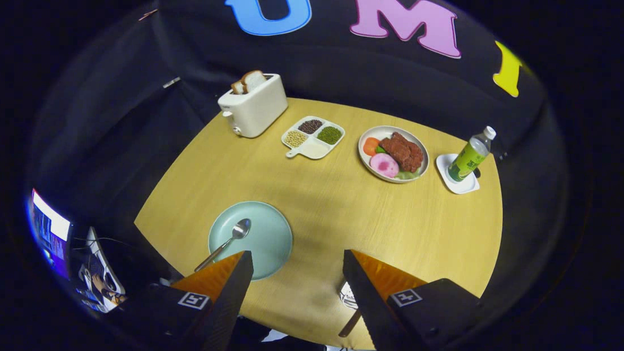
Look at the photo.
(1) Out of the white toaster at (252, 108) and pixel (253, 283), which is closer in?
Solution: pixel (253, 283)
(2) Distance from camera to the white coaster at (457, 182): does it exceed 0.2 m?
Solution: yes
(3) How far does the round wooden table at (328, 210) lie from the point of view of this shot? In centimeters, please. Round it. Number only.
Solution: 41
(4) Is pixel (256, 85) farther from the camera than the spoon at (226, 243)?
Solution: yes
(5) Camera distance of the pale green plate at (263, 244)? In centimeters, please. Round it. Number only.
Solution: 37
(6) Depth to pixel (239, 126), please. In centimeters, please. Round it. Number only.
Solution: 53
